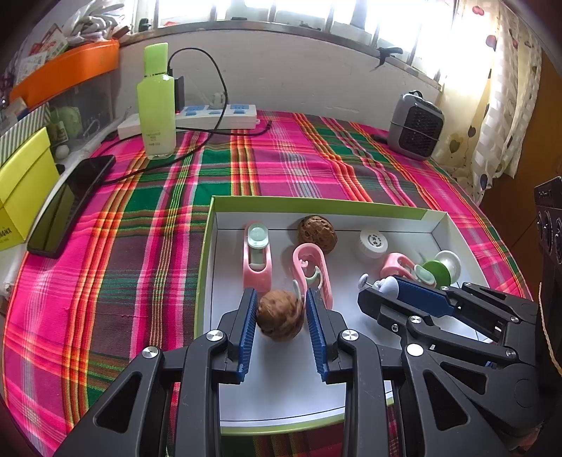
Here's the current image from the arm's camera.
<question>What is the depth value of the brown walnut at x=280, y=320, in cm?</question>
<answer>about 10.2cm</answer>
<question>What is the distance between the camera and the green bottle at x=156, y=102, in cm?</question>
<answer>about 18.5cm</answer>
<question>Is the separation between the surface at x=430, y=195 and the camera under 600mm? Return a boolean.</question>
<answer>true</answer>
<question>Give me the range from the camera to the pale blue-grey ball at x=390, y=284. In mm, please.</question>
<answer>about 135mm</answer>
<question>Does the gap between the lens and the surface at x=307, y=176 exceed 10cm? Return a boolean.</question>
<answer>true</answer>
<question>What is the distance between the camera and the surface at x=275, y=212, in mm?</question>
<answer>about 167mm</answer>
